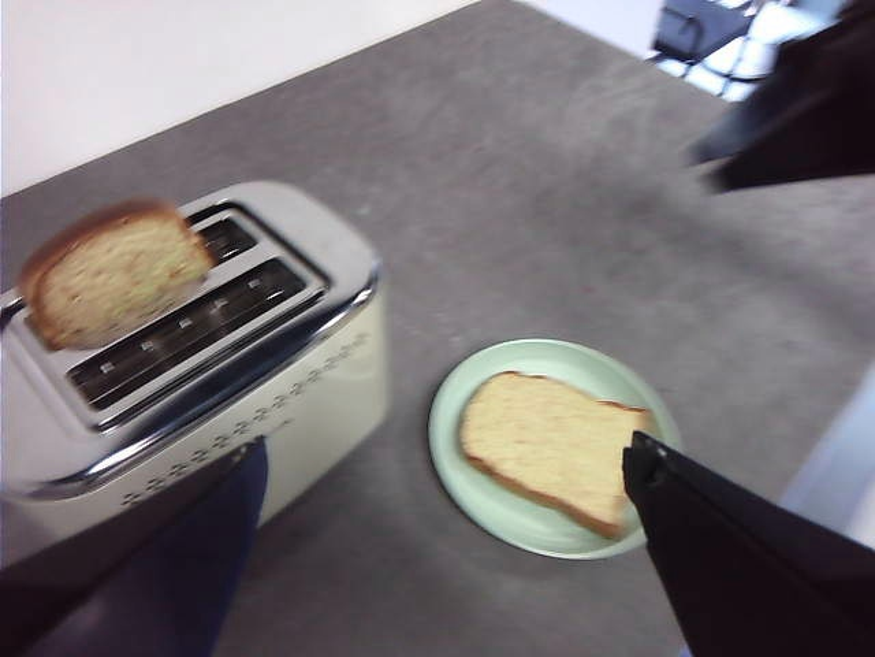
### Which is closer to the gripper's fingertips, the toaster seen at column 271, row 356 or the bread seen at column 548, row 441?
toaster

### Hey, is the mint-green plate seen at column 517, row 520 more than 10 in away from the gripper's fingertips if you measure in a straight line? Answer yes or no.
Yes

